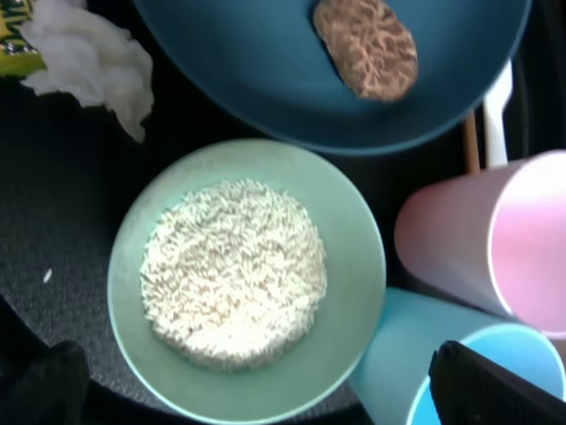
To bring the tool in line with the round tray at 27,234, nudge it left.
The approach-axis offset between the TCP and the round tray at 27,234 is 3.5 inches.
